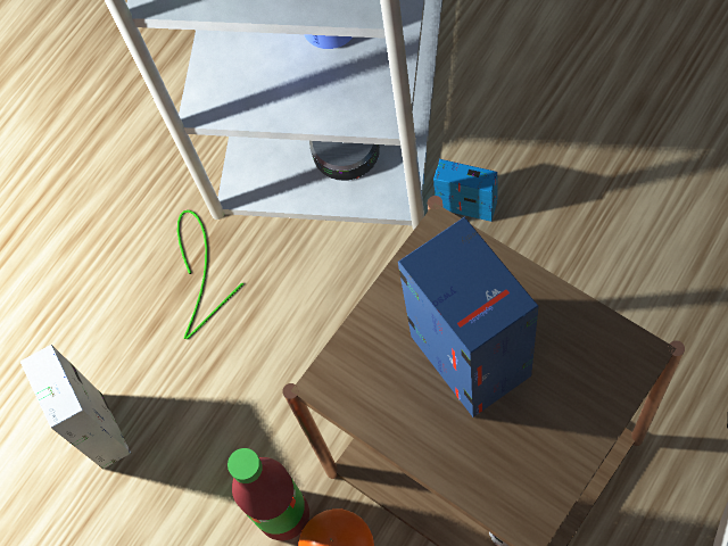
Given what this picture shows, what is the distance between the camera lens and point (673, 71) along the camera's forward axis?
4.889 feet

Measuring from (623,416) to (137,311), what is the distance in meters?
0.662

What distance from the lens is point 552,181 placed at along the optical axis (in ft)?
4.742

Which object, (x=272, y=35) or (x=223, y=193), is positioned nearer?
(x=272, y=35)

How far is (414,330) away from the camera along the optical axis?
101.9 cm

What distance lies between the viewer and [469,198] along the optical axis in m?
1.391

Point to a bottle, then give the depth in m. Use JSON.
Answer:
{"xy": [267, 495], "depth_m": 1.156}

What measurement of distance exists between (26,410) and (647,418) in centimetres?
71.9

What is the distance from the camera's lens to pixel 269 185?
1.466m

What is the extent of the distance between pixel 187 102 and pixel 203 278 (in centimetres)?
24.4

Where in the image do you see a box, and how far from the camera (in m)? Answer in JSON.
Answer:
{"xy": [466, 189], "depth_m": 1.371}

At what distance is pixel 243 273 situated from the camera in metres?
1.437

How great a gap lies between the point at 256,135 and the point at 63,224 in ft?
1.152

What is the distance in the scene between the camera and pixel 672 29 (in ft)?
4.971

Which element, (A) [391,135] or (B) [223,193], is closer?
(A) [391,135]

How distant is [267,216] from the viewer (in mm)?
1465

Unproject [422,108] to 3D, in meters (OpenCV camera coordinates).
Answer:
(0.075, -0.209, 1.488)

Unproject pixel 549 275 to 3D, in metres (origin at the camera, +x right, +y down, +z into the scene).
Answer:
(0.170, 0.003, 1.066)

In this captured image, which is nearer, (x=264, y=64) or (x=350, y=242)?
(x=264, y=64)
